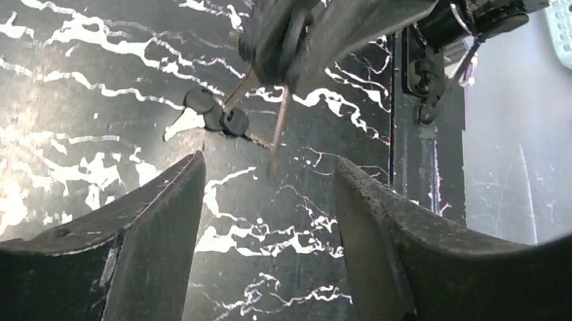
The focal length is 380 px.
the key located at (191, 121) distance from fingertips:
164 mm
